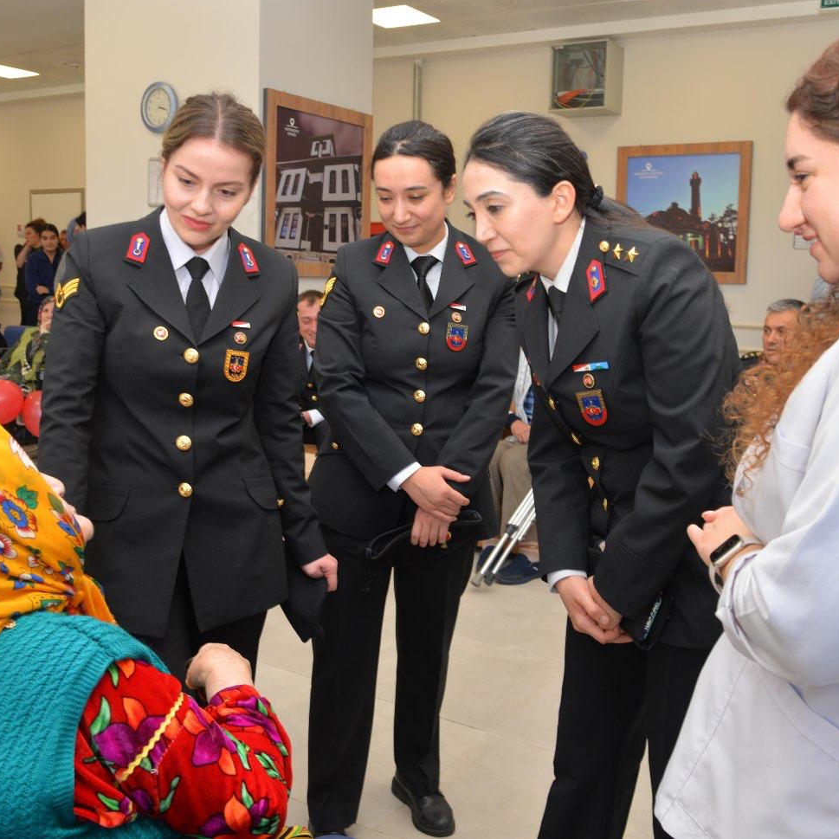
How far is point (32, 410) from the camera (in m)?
6.080
